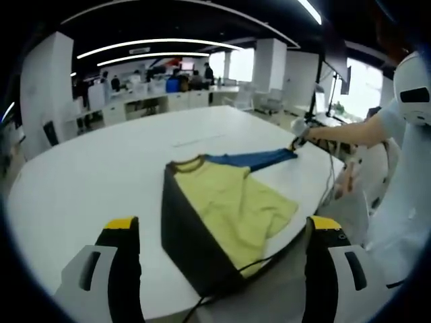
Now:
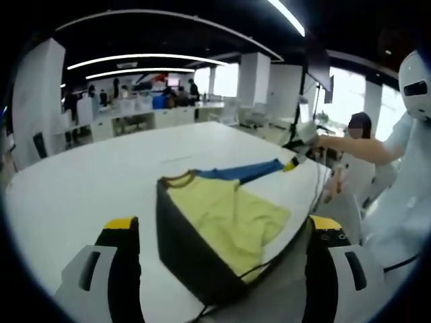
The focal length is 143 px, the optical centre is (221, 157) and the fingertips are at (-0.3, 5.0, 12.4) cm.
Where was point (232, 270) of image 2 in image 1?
[233, 262]
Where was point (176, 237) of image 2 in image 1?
[179, 225]
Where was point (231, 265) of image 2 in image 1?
[232, 257]
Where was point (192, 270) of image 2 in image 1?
[192, 260]
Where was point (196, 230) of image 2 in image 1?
[201, 218]
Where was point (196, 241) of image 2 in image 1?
[199, 230]
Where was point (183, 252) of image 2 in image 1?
[185, 241]
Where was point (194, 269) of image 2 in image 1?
[194, 259]
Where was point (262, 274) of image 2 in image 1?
[263, 269]
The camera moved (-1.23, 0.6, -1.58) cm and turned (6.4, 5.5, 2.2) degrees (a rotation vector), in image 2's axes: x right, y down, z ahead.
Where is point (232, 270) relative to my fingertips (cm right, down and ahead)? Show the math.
In image 1: (233, 262)
Lens distortion: too large to triangulate
Depth by eye: about 22.4 cm
Right of the camera: about 2.4 cm
Down from the camera: about 23.0 cm
Offset = (right, down, depth) - fingertips = (2.4, 23.0, 22.4) - (-0.3, 5.0, 12.4) = (2.7, 18.0, 10.0) cm
Is that point where the fingertips would close? no
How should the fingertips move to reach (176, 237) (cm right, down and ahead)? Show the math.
In image 1: (179, 225)
Lens distortion: too large to triangulate
Depth by eye: about 28.5 cm
Right of the camera: about -10.5 cm
Down from the camera: about 18.6 cm
Offset = (right, down, depth) - fingertips = (-10.5, 18.6, 28.5) - (-0.3, 5.0, 12.4) = (-10.2, 13.6, 16.1) cm
Is that point where the fingertips would close? no
